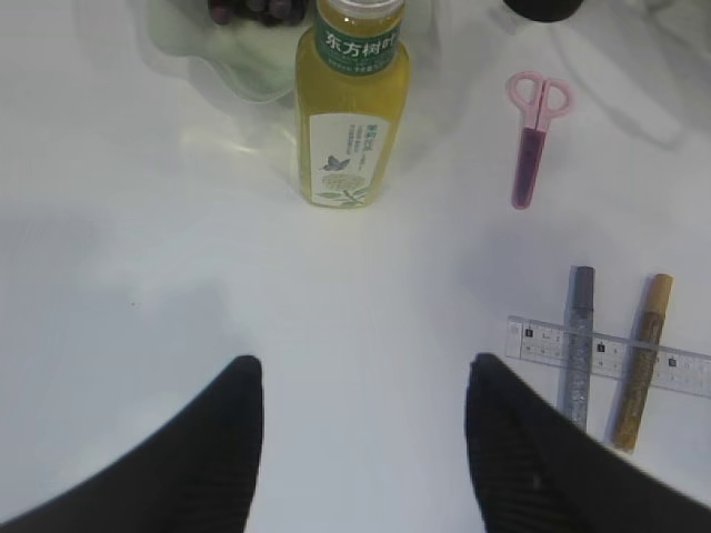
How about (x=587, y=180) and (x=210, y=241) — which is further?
(x=587, y=180)

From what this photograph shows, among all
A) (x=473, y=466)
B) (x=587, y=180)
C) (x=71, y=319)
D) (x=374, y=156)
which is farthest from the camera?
(x=587, y=180)

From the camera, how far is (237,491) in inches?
3.87

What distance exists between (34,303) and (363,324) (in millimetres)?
217

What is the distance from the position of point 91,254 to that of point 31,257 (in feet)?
0.125

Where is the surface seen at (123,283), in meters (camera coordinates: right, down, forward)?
(-0.157, 0.023, 0.371)

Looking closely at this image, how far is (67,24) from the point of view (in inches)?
17.06

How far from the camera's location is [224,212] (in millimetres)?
395

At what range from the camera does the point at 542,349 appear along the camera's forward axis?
38.1 cm

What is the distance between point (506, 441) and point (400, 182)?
333 mm

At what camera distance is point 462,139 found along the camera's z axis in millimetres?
433

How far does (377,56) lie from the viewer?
0.855 ft

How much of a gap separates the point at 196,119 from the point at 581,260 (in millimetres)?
308

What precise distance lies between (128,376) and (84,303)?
0.191ft

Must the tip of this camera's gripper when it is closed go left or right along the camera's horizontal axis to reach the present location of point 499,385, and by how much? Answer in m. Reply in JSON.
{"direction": "right", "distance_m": 0.024}

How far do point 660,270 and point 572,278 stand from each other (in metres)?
0.069

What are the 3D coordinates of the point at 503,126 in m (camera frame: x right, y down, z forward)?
(0.118, -0.099, 0.440)

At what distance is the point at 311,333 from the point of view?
37.1cm

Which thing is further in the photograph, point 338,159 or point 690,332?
point 690,332

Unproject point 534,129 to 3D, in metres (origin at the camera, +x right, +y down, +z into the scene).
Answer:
(0.143, -0.096, 0.440)

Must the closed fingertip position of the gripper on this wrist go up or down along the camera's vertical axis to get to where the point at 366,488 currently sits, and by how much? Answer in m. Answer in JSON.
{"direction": "down", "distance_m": 0.118}

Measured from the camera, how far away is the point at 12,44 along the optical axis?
1.387ft

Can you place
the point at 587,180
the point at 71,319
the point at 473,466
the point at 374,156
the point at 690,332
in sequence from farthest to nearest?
the point at 587,180, the point at 690,332, the point at 71,319, the point at 374,156, the point at 473,466

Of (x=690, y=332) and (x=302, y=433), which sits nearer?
(x=302, y=433)

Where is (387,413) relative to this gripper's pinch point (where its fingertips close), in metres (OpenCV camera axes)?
(0.018, 0.076, 0.239)

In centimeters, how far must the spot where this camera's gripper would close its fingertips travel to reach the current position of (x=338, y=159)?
22.7

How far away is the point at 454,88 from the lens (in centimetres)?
44.8
